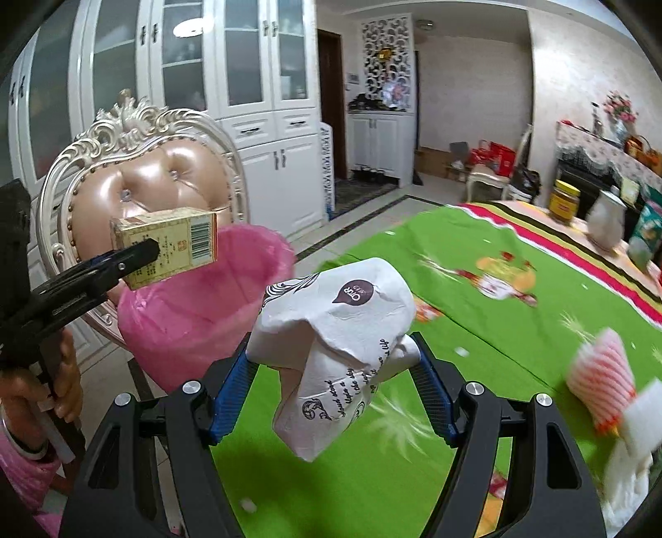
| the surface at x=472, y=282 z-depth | 0.310 m. |
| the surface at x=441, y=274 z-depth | 0.327 m. |
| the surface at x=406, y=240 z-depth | 0.398 m. |
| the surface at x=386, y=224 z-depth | 2.210 m. |
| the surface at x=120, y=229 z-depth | 0.141 m. |
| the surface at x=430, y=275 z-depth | 0.323 m. |
